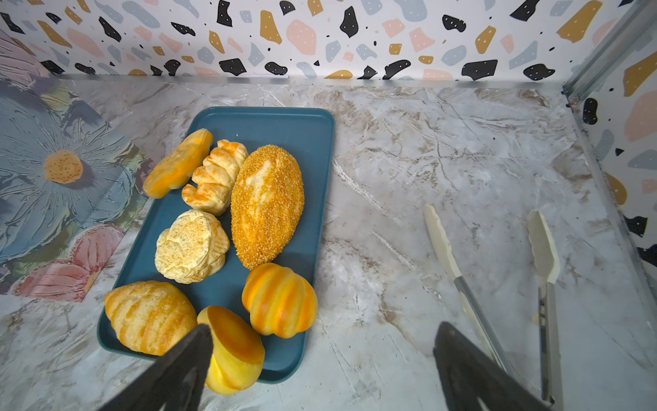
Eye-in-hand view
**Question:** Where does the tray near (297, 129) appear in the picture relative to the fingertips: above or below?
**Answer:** above

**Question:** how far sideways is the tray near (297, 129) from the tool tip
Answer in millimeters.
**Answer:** 41 mm to the left

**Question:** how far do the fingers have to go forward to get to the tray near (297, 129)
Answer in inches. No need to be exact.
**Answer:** 14 in

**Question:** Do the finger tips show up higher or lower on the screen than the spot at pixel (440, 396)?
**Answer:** higher

